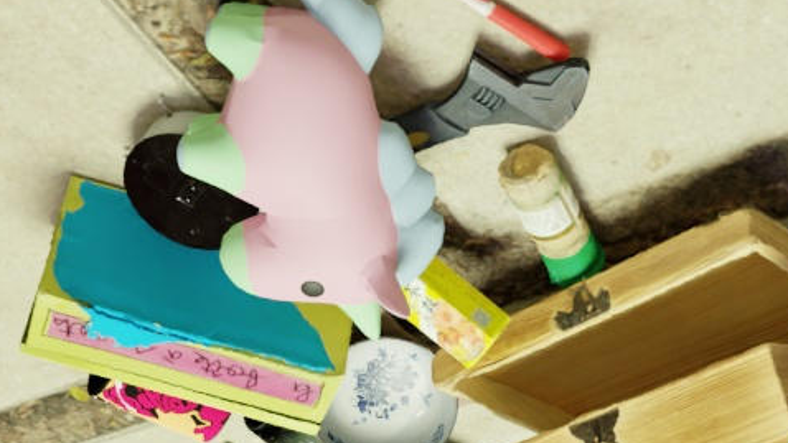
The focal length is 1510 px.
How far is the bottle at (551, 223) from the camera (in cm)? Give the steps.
Edge pixels: (516, 144), (586, 277)
True span ≈ 10.2 cm
Apparent span = √((586 - 516)² + (277 - 144)²) = 150 px
Depth = focal length · true span / apparent span = 1510 · 10.2 / 150 = 102.7 cm
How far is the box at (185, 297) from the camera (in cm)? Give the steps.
Edge pixels: (44, 262), (346, 362)
True span ≈ 22.6 cm
Apparent span = √((346 - 44)² + (362 - 262)²) = 318 px
Depth = focal length · true span / apparent span = 1510 · 22.6 / 318 = 107.3 cm
